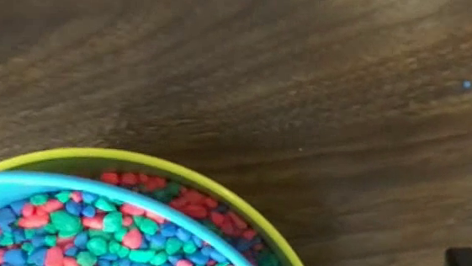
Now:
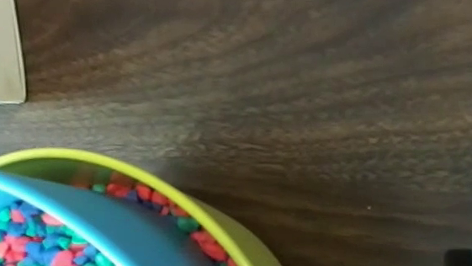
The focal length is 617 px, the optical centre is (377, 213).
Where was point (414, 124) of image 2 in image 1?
[323, 72]
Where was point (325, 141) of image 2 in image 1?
[249, 102]
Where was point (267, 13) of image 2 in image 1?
[171, 0]
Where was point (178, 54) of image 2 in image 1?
[86, 51]
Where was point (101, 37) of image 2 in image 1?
out of view
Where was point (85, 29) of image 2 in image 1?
out of view
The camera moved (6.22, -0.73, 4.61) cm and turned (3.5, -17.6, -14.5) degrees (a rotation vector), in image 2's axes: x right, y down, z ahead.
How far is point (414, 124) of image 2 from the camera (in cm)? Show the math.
Match in image 1: (323, 72)
Lens distortion: small
Corrected for the turn = (323, 72) rotated by (-3.5, 17.6, 14.5) degrees = (546, 123)
Disparity in x = 546 − 414 = 132 px
Pixels from centre = 546 − 377 = 169 px
Depth = (focal length × move right − pixels from centre × move ahead) ÷ disparity = (617 × 6.22 − 169 × 4.61) ÷ 132 = (3837.74 − 779.09) ÷ 132 = 3058.65 ÷ 132 = 23.2 cm
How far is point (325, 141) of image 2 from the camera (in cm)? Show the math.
Match in image 1: (249, 102)
Lens distortion: small
Corrected for the turn = (249, 102) rotated by (-3.5, 17.6, 14.5) degrees = (465, 137)
Disparity in x = 465 − 325 = 140 px
Pixels from centre = 465 − 377 = 88 px
Depth = (focal length × move right − pixels from centre × move ahead) ÷ disparity = (617 × 6.22 − 88 × 4.61) ÷ 140 = (3837.74 − 405.68) ÷ 140 = 3432.06 ÷ 140 = 24.5 cm
